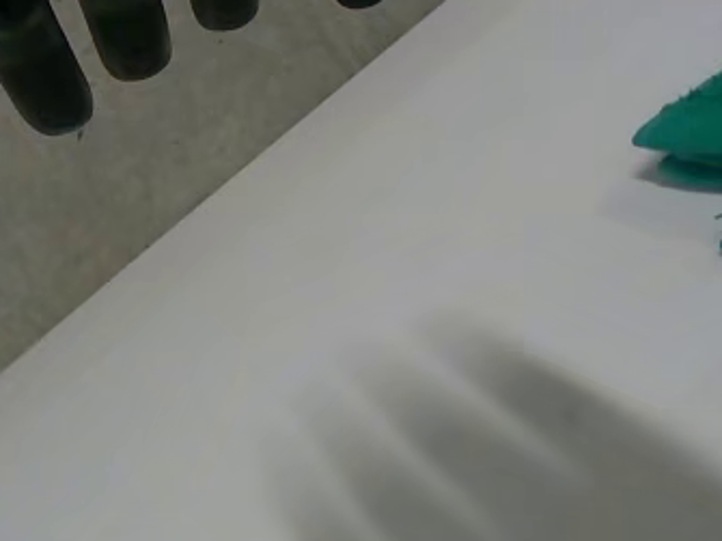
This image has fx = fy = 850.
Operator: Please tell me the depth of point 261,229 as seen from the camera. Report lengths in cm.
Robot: 53.6
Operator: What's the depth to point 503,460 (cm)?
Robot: 22.8
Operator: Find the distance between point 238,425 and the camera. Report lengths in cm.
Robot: 34.4
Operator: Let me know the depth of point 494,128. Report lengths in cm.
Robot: 43.9
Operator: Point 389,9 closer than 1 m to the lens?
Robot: yes
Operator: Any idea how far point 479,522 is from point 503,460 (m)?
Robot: 0.021
